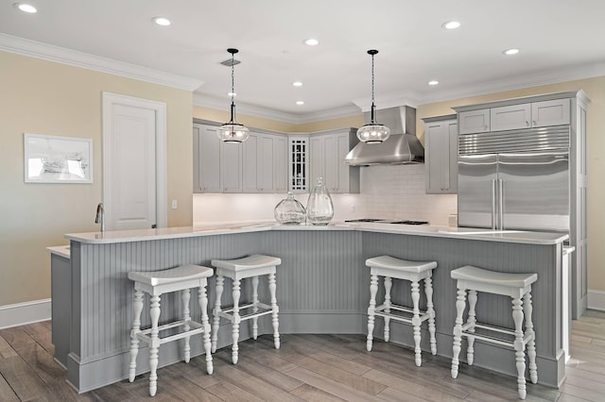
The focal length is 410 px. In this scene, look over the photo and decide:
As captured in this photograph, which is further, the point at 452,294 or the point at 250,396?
the point at 452,294

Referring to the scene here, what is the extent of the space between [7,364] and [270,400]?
2.11 m

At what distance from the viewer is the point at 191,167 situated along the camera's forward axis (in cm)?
544

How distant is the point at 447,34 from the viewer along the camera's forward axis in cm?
384

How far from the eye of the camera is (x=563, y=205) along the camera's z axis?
445cm

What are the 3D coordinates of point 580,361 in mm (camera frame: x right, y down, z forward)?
(2161, 1251, 3195)

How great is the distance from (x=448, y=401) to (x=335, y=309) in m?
1.47

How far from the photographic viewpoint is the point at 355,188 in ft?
23.0

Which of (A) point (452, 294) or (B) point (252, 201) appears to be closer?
(A) point (452, 294)

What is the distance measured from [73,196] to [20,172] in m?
0.53

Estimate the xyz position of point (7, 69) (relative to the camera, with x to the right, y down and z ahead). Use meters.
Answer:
(-2.84, -1.27, 3.96)

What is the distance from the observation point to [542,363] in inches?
111

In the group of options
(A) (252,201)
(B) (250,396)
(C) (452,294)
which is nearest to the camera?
(B) (250,396)

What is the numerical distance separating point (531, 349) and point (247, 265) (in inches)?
83.3

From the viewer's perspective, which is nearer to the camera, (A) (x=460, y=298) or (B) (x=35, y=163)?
(A) (x=460, y=298)

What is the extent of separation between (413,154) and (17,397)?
508 cm

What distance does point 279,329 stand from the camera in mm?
3863

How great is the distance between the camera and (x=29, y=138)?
407 cm

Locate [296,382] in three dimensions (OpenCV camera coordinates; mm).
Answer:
(-42, 1256, 2842)

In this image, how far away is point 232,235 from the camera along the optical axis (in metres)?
3.70

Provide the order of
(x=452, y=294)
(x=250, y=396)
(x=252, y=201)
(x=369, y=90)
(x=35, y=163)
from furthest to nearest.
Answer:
(x=252, y=201) > (x=369, y=90) > (x=35, y=163) > (x=452, y=294) > (x=250, y=396)

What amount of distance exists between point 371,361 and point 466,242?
47.1 inches

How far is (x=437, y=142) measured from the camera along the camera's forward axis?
574 cm
